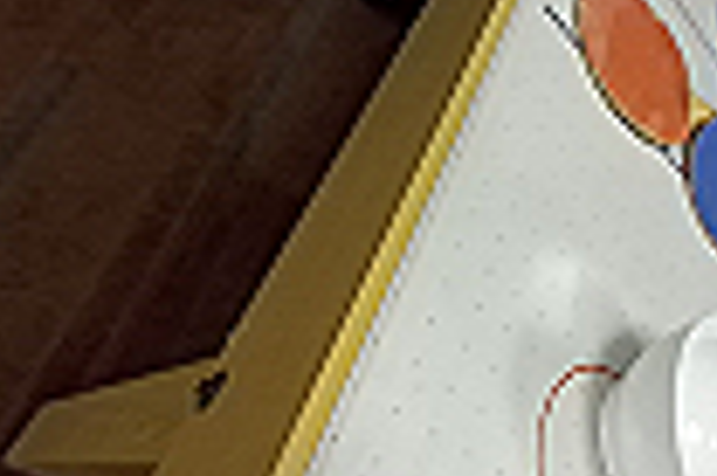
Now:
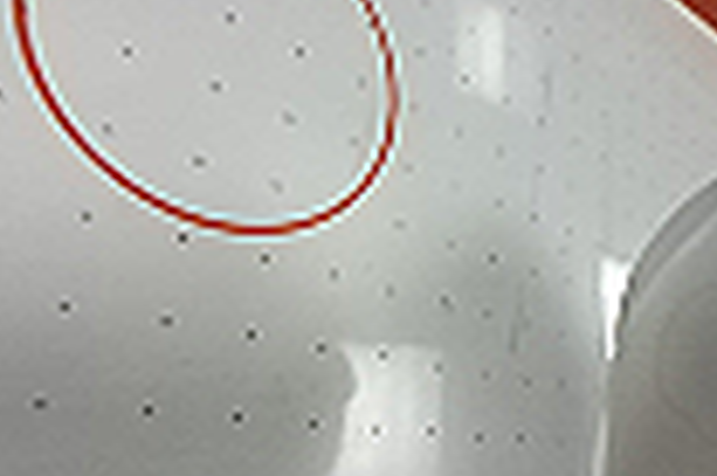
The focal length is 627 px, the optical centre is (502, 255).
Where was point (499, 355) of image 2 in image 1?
out of view
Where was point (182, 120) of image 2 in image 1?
out of view
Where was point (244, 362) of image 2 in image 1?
out of view
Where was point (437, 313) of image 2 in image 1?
out of view
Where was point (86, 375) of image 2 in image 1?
out of view
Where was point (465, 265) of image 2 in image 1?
out of view
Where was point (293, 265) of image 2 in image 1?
out of view
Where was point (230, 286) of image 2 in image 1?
out of view
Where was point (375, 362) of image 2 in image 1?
out of view
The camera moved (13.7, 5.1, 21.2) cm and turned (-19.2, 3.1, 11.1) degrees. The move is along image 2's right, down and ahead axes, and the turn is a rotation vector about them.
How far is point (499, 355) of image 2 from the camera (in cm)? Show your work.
Same point in image 1: out of view, so can't triangulate
Depth by eye ≈ 28.5 cm
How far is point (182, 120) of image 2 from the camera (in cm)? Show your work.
Same point in image 1: out of view, so can't triangulate
Depth by eye ≈ 20.0 cm
